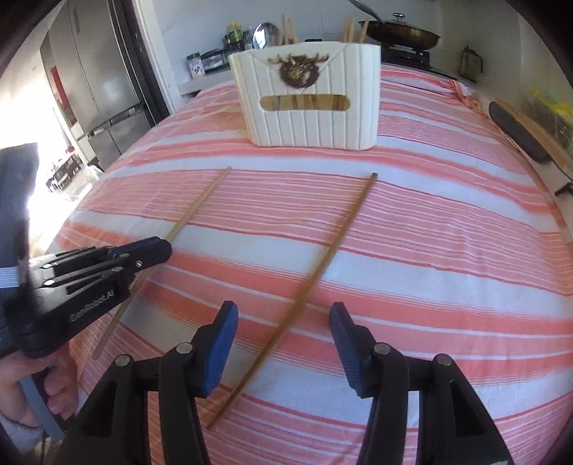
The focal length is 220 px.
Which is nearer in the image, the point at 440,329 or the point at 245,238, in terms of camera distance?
the point at 440,329

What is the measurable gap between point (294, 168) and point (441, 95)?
539 millimetres

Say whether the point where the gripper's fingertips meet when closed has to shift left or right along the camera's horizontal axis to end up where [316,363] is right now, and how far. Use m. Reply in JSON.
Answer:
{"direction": "right", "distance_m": 0.018}

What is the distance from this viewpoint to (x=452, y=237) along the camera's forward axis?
0.458ft

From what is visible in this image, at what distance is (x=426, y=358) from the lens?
0.315 feet

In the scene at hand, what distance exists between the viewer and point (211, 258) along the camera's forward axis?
16.2cm

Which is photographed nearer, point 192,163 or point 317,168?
point 317,168

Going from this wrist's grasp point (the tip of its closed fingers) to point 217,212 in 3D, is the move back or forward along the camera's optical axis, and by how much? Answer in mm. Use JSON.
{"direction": "forward", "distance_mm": 62}

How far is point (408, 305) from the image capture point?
0.118 m

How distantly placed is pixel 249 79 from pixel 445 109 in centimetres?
42.4

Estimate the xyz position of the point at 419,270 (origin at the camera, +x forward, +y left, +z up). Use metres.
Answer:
(0.130, -0.094, -0.016)

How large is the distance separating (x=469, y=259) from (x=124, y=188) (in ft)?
1.401

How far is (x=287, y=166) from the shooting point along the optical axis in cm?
21.5

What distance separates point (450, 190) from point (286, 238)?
0.572 feet

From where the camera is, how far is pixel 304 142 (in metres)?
0.232

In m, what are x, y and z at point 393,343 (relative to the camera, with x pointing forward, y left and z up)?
(0.107, -0.064, -0.056)

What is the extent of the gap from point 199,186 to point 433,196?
23.9 cm

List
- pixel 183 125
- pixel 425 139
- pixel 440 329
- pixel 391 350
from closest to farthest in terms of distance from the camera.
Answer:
pixel 391 350 → pixel 440 329 → pixel 425 139 → pixel 183 125

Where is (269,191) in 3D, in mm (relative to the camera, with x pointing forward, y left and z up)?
(198, 12, 51)

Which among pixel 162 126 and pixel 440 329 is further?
pixel 162 126

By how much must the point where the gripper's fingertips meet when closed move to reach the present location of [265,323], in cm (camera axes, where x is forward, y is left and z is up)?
(-0.4, 1.1, -0.9)

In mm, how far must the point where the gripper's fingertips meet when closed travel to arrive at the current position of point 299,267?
30

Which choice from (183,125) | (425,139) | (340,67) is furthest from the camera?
(183,125)

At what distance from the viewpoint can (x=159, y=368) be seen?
6.1 centimetres

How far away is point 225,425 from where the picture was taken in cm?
9.0

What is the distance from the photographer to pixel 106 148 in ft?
3.134

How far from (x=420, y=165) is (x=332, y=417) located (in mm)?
243
